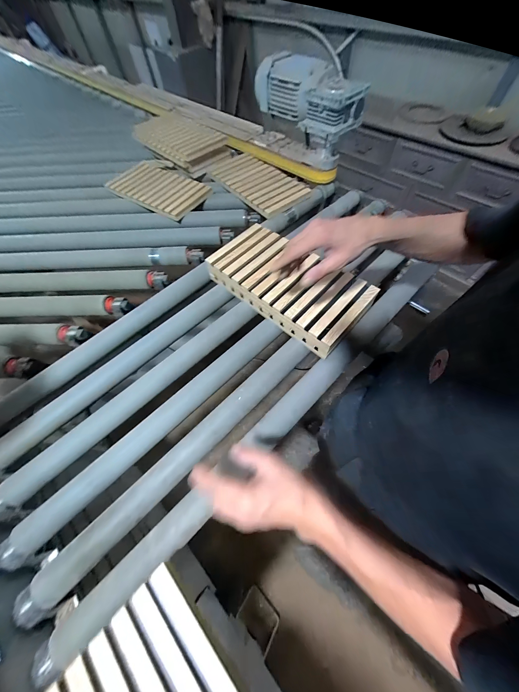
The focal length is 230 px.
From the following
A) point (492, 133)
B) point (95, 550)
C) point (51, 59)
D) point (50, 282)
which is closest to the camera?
point (95, 550)

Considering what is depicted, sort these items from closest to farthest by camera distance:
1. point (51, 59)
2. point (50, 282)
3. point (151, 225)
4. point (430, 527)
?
1. point (430, 527)
2. point (50, 282)
3. point (151, 225)
4. point (51, 59)

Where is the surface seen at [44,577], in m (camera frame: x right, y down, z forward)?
(-0.322, 0.347, 0.349)

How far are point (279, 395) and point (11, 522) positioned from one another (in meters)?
0.53

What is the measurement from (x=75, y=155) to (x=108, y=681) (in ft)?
4.80

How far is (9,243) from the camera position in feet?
2.44

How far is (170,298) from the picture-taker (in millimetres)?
627

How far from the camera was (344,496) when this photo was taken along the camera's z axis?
418 millimetres

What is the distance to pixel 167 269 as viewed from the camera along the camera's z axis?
2.334 ft

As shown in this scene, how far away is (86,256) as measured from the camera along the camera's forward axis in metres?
0.70

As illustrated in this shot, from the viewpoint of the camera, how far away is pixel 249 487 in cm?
27.4

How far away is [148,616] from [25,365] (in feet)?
1.85

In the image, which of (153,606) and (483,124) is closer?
(153,606)

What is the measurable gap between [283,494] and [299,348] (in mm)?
301

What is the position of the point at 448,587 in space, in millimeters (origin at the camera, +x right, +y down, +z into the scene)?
(199, 255, 245)

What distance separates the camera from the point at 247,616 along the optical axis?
0.88 metres

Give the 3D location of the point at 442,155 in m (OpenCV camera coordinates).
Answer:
(1.025, -1.067, 1.304)

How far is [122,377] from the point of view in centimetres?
55.1

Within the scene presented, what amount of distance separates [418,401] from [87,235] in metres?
0.96

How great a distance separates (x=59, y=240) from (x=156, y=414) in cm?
67.6

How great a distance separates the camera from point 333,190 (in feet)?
2.69

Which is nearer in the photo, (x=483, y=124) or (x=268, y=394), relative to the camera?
(x=268, y=394)

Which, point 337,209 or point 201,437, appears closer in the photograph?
point 201,437
